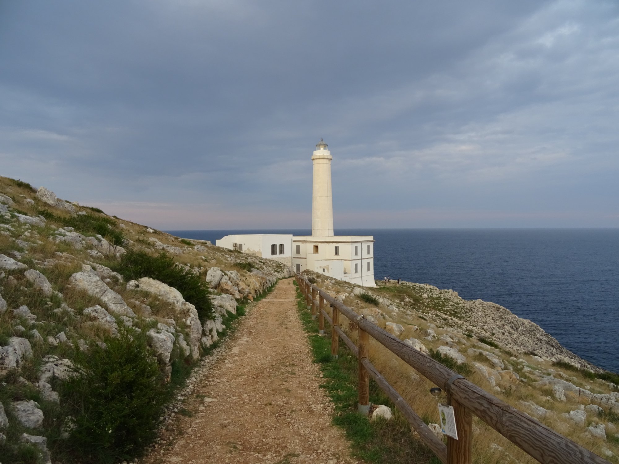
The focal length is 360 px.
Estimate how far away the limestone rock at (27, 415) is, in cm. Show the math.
Endpoints: (13, 412), (42, 412)
True size ≈ 28.9 cm
Apparent size = 42 − 13 = 29 px
Distance = focal length × true size ÷ apparent size = 360 × 28.9 ÷ 29 = 358.8 cm
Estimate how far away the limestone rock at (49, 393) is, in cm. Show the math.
Endpoints: (38, 382), (57, 402)
True size ≈ 29.8 cm
Apparent size = √((57 − 38)² + (402 − 382)²) = 28 px
Distance = focal length × true size ÷ apparent size = 360 × 29.8 ÷ 28 = 383.1 cm
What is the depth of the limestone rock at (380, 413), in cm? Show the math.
Endpoints: (371, 416), (392, 416)
True size ≈ 26.9 cm
Apparent size = 392 − 371 = 21 px
Distance = focal length × true size ÷ apparent size = 360 × 26.9 ÷ 21 = 461.1 cm
